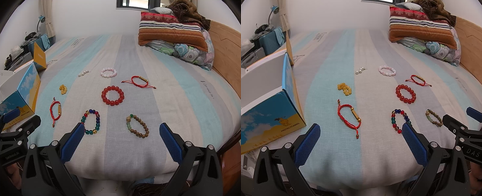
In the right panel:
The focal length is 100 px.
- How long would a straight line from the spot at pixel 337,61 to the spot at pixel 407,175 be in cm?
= 46.5
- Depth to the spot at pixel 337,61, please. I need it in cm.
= 42.3
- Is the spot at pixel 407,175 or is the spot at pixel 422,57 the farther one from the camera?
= spot at pixel 422,57
